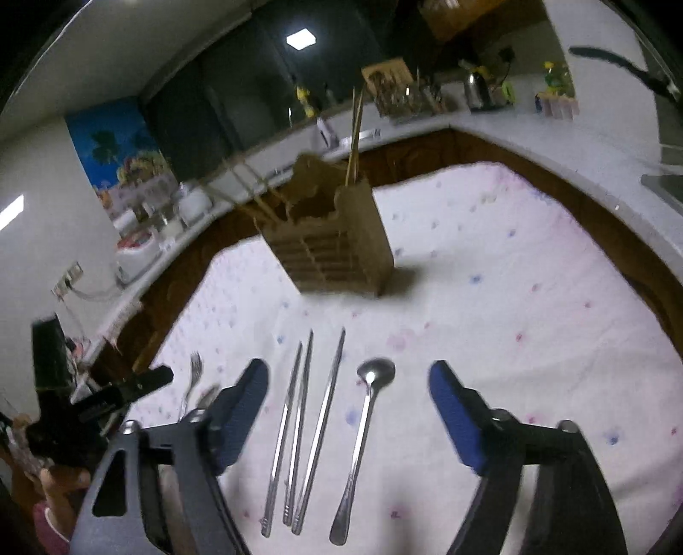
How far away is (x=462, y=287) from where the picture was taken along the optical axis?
0.261 meters

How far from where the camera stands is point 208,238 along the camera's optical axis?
52.64 inches

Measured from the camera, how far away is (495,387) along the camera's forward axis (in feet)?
0.558

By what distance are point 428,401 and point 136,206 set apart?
1991mm

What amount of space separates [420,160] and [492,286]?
3.354 feet

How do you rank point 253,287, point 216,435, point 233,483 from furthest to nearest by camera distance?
point 253,287, point 233,483, point 216,435

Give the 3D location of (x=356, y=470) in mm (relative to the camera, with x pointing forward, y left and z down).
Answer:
(165, -8, 134)

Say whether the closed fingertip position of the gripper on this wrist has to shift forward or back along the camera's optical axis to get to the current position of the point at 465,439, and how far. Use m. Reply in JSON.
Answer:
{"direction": "back", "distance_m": 0.060}

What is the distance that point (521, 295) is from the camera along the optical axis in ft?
0.712

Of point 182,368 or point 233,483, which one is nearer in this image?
point 233,483

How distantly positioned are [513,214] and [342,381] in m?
0.322

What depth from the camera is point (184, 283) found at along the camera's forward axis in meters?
1.114

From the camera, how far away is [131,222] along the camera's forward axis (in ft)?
4.094

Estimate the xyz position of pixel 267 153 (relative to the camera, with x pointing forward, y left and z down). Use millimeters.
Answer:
(1562, 536, -949)

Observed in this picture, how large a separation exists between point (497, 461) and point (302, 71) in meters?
1.959

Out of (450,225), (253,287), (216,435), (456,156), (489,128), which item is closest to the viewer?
(216,435)

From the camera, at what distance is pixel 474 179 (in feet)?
1.423

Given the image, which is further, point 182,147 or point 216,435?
point 182,147

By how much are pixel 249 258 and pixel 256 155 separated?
1390 millimetres

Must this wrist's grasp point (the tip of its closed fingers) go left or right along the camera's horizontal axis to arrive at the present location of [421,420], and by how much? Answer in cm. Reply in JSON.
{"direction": "right", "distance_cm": 5.7}

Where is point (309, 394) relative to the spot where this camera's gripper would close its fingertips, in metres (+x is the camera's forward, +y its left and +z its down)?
(0.110, 0.036, 0.062)

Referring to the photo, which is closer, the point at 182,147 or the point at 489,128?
the point at 489,128

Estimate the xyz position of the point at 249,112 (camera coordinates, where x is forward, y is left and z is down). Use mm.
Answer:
(1456, 682, -1277)

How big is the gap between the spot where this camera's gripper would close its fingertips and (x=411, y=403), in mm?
97

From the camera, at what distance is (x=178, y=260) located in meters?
1.106

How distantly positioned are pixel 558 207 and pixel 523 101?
2.742 ft

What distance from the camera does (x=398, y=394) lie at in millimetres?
204
